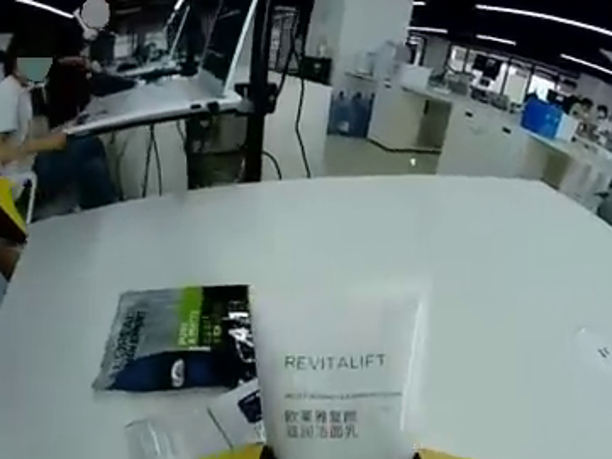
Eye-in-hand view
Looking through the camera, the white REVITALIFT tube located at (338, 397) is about 9.4 centimetres away.
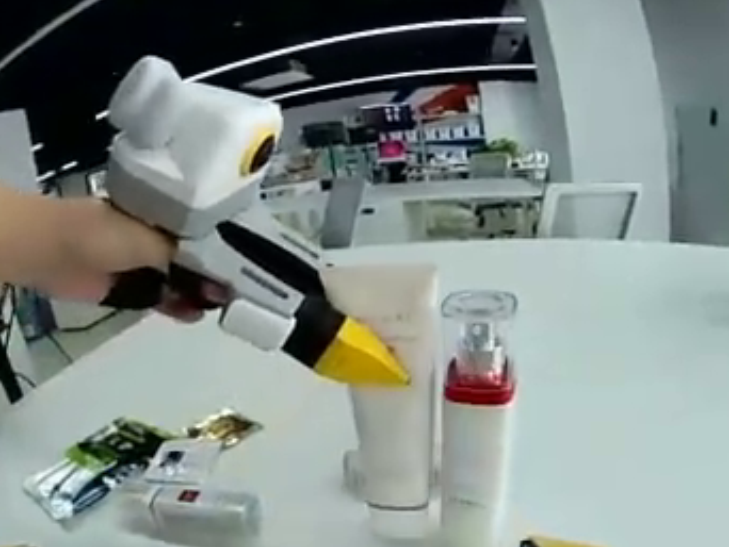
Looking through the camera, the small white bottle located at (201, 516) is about 26.8 centimetres away.
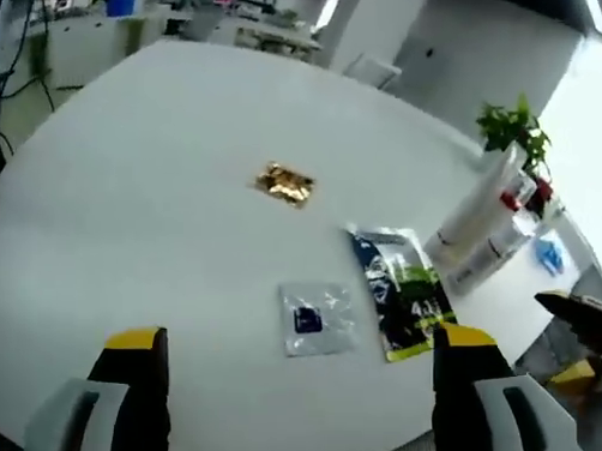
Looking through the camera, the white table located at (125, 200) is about 20.5 centimetres away.
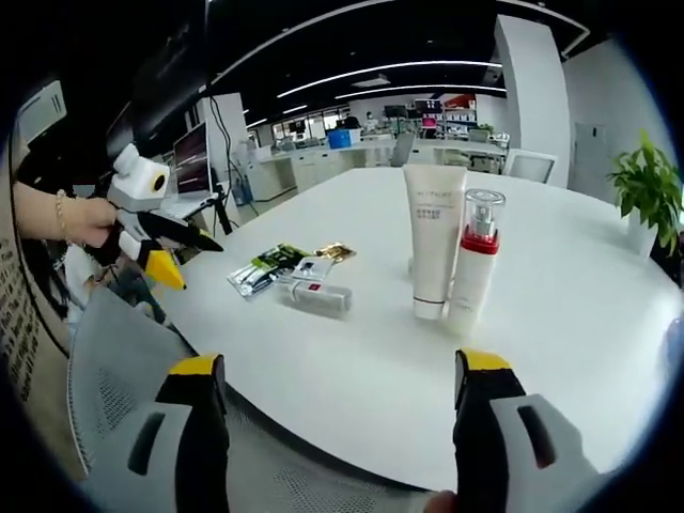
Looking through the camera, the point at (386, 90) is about 449.8 centimetres away.
